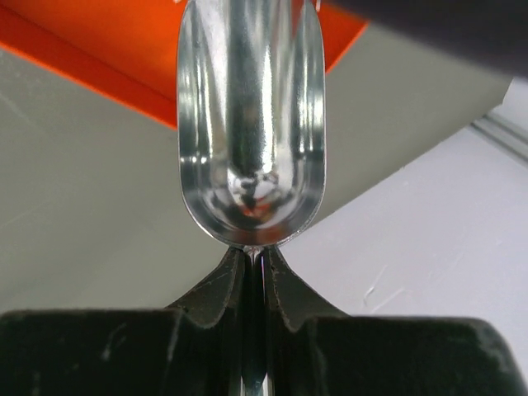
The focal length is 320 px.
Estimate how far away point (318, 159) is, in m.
0.13
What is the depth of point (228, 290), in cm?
8.5
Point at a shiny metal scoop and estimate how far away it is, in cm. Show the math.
Location: (252, 57)
Edges: (178, 123), (324, 122)
Size in pixels = sqrt((324 - 178)^2 + (123 - 122)^2) = 146 px
Actual size ≈ 5.8 cm
Distance = focal length * actual size / size in pixels = 320 * 5.8 / 146 = 12.7 cm
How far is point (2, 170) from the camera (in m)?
0.21
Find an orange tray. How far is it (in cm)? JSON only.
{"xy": [112, 45], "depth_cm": 18.7}
